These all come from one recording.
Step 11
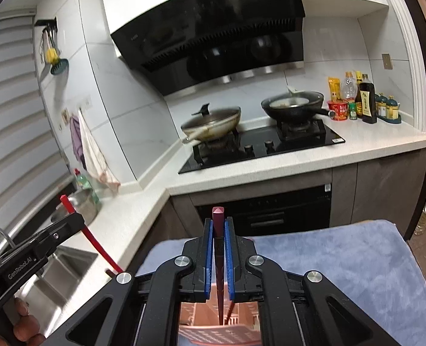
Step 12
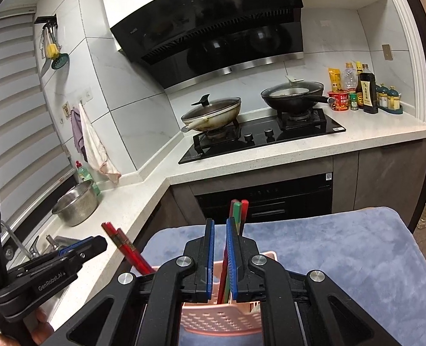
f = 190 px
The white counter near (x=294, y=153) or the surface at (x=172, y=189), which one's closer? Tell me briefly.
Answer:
The white counter near (x=294, y=153) is nearer.
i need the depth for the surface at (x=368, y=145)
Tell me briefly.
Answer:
That's 52.2 cm.
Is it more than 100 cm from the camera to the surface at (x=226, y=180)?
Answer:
Nope
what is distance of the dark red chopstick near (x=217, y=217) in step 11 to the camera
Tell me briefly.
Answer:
It's 11.0 cm away.
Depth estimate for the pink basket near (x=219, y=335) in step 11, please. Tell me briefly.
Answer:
I'd say 18.9 cm.
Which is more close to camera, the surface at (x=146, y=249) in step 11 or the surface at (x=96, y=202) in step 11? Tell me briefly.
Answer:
Should be the surface at (x=146, y=249) in step 11.
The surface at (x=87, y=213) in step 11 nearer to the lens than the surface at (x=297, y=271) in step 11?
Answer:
Nope
